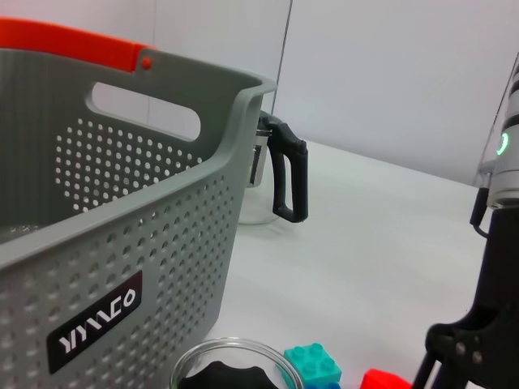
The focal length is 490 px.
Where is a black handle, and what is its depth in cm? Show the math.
Location: (284, 173)
Endpoints: (281, 120), (296, 222)
Span in pixels = √((296 - 281)² + (222 - 120)²) = 103 px
Real span ≈ 11.5 cm
Depth = focal length × real span / span in pixels = 490 × 11.5 / 103 = 54.7 cm
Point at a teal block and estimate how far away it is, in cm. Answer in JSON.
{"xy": [316, 365], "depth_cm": 35.9}
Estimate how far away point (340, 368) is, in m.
0.376
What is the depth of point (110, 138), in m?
0.427
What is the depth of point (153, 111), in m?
0.641
